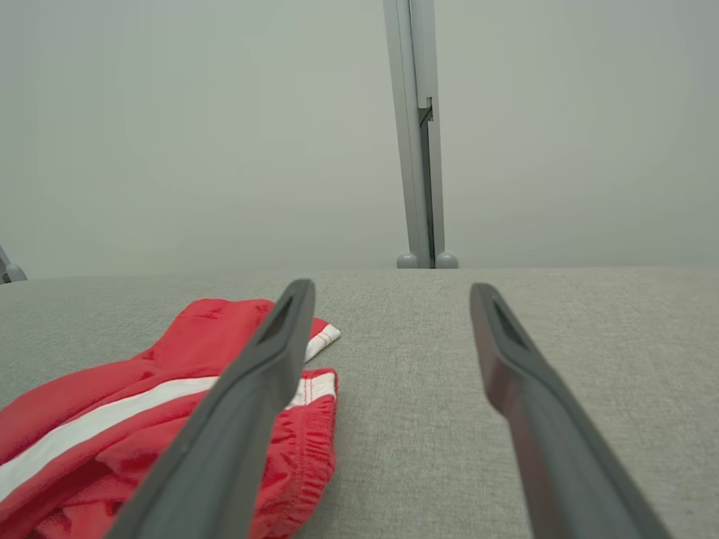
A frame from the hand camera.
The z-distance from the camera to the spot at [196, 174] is 73.1cm.
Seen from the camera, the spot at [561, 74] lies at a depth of 50.2cm.
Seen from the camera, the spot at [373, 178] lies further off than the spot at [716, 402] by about 44.7cm.
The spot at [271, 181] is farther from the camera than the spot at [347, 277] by 28.3cm.
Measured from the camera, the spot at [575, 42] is 48.1cm away.
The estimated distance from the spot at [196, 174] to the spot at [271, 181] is 14.3cm.
